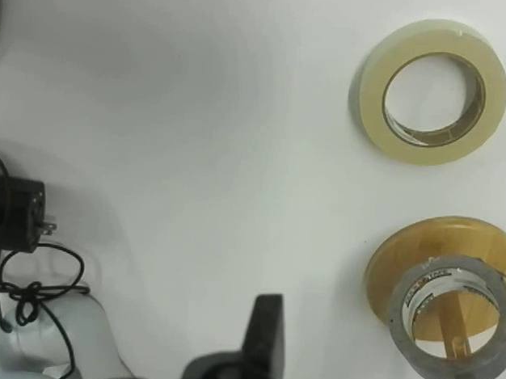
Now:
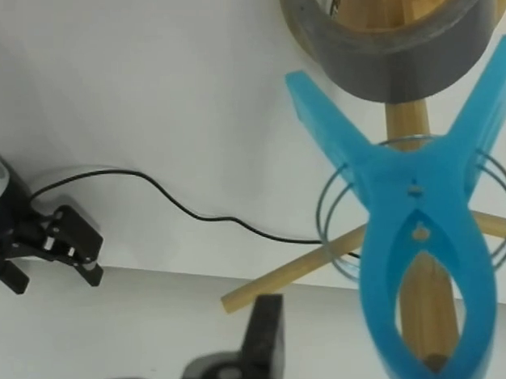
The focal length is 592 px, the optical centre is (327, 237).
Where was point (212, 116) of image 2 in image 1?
[313, 363]
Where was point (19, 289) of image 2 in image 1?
out of view
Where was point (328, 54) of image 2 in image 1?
[417, 366]
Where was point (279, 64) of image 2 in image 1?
[364, 329]
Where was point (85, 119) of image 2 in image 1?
hidden
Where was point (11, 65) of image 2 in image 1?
[175, 337]
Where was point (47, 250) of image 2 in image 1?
out of view
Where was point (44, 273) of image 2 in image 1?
out of view
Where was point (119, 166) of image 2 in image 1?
out of view
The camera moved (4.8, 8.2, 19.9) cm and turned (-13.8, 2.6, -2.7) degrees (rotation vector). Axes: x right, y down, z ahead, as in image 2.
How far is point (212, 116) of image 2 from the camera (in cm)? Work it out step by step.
Match in image 1: (313, 363)
Lens distortion: small
Corrected for the turn = (313, 363) rotated by (13.8, -2.6, 2.7) degrees = (284, 217)
Parallax in y = 217 − 116 = 101 px
Pixels from centre = 217 − 237 = -20 px
Depth = (focal length × move down − pixels from centre × move ahead) ÷ parallax = (592 × 8.2 − (-20) × 19.9) ÷ 101 = (4854.4 − (-398)) ÷ 101 = 5252.4 ÷ 101 = 52.0 cm
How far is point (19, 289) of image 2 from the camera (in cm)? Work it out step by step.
Match in image 1: out of view, so can't triangulate
Estimated depth ≈ 66.7 cm
